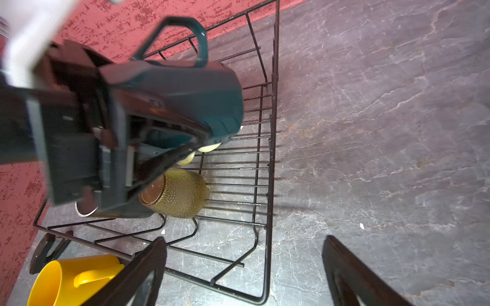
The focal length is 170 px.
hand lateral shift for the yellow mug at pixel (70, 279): 26.2 cm left.
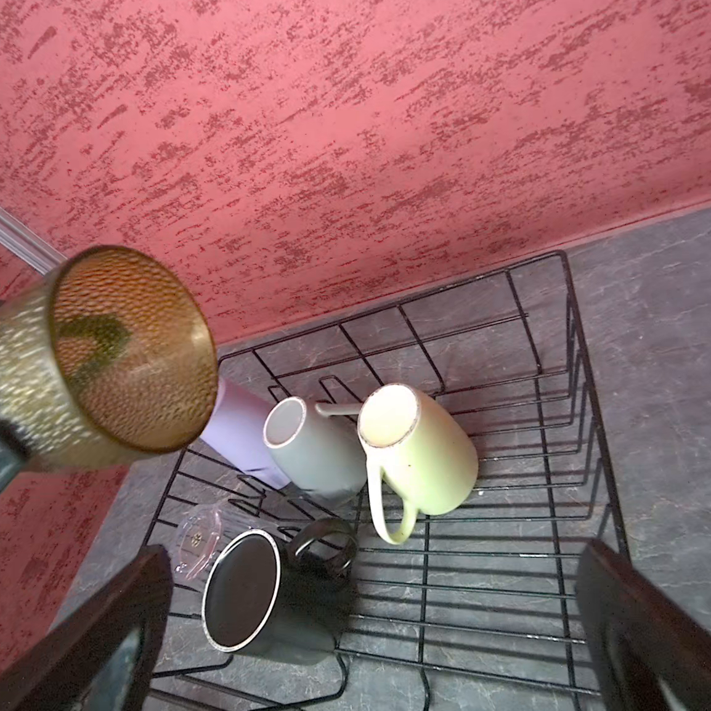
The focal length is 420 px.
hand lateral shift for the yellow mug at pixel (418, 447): 3.7 cm right.
